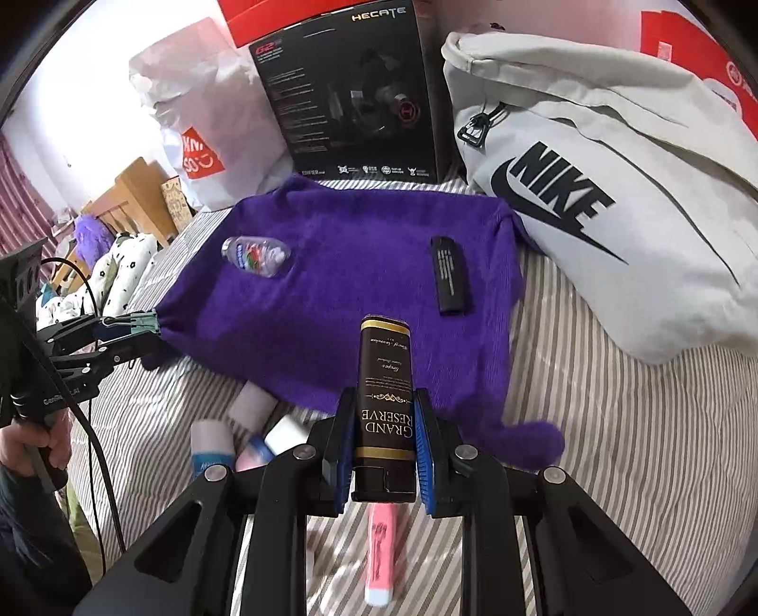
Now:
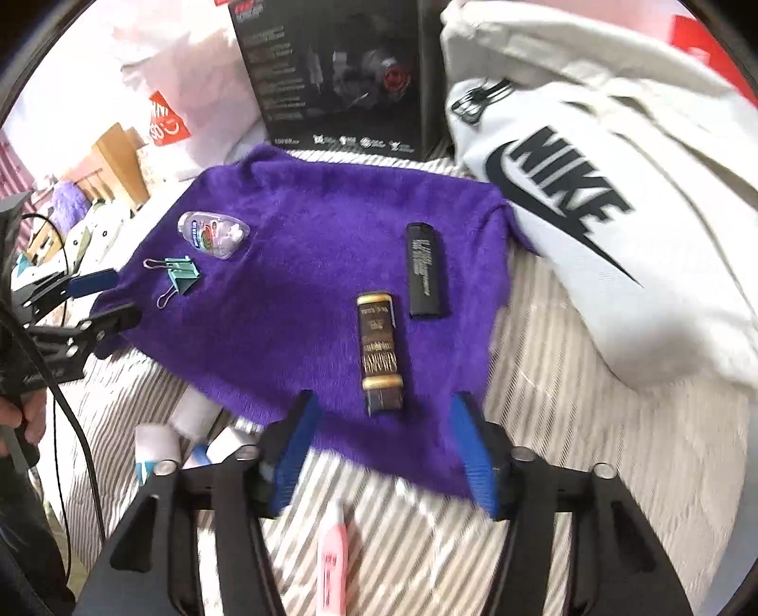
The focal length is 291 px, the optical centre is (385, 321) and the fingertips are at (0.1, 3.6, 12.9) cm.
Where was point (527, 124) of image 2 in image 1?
[523, 142]
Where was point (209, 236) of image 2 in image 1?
[255, 257]
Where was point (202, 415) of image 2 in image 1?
[258, 409]
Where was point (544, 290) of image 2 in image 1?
[553, 284]
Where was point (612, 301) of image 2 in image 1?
[609, 284]
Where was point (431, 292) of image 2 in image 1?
[456, 292]
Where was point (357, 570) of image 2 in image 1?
[405, 541]
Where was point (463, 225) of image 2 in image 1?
[478, 235]
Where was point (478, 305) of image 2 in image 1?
[496, 300]
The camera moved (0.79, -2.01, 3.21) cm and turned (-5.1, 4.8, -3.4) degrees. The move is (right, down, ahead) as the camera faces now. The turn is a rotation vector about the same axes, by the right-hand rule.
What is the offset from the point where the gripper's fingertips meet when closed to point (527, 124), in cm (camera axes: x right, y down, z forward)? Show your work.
Match in image 1: (523, 142)
Lens distortion: too large to triangulate
Depth by eye ≈ 14.9 cm
Right of the camera ≈ 9.8 cm
Down from the camera ≈ -13.6 cm
From the fingertips = (right, down, depth) - fingertips = (9.8, -13.6, 14.9) - (0.1, 3.6, 12.9) = (9.7, -17.2, 2.0) cm
Would the fingertips close on that exact spot? no
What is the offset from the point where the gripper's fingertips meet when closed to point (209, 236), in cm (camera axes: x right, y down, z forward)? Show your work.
Match in image 1: (255, 257)
Lens distortion: too large to triangulate
Depth by eye ≈ 21.3 cm
Right of the camera ≈ -15.3 cm
Down from the camera ≈ -7.4 cm
From the fingertips = (right, down, depth) - fingertips = (-15.3, -7.4, 21.3) - (0.1, 3.6, 12.9) = (-15.4, -11.0, 8.4) cm
Would the fingertips close on that exact spot? no
